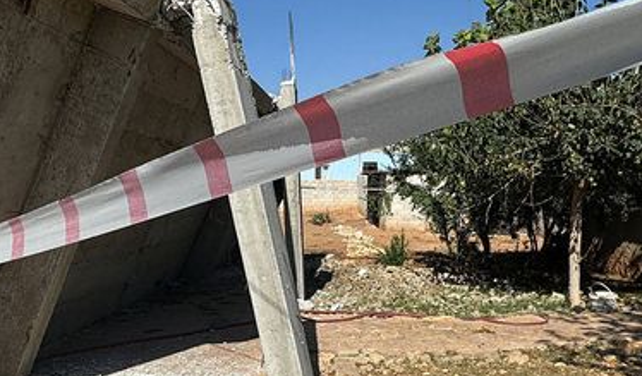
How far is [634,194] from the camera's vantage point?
36.1 feet

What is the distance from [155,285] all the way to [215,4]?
19.0ft

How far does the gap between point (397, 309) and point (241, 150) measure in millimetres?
8151

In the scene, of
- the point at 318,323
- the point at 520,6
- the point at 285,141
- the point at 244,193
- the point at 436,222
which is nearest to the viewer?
the point at 285,141

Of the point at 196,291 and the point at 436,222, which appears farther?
the point at 436,222

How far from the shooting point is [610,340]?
24.8 ft

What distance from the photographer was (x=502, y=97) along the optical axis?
162cm

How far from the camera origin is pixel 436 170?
12.0 metres

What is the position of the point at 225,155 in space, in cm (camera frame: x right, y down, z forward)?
(-25, -9, 169)

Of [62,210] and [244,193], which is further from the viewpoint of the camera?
[244,193]

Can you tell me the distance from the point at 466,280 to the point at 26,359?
359 inches

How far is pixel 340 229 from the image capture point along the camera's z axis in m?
22.6

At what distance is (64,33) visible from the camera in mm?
4119

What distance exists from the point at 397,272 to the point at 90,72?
9.49 metres

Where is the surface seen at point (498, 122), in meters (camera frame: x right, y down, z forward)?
(2.84, -1.04, 10.20)

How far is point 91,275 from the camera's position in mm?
6552

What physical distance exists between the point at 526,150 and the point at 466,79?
8392 mm

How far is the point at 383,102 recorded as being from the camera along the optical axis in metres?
1.64

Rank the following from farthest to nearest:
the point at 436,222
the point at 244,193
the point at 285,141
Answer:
the point at 436,222
the point at 244,193
the point at 285,141

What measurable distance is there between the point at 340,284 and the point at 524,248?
7343 millimetres

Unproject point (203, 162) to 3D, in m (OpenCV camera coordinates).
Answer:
(-0.32, -0.07, 1.71)

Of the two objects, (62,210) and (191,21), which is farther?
(191,21)

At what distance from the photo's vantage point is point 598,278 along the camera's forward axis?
41.9 ft
